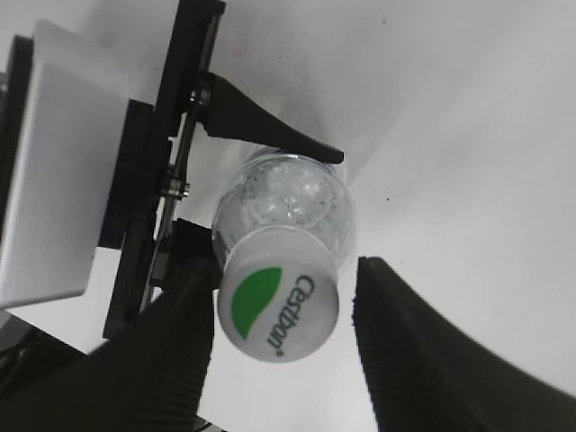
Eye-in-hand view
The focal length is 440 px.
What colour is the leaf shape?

Green.

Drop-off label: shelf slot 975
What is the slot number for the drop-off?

The drop-off slot number is 975.

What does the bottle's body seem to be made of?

It seems to be made of clear plastic.

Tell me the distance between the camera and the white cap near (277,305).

11.0 cm

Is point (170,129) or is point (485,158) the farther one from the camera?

point (485,158)

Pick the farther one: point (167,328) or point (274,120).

point (274,120)

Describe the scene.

A clear bottle with a printed lid is seen from above on a plain pale surface. Dark gripper fingers reach in around it from the bottom of the view. To the left there is a black and pale structure with metal rods, partly cut off by the edge of the photo.

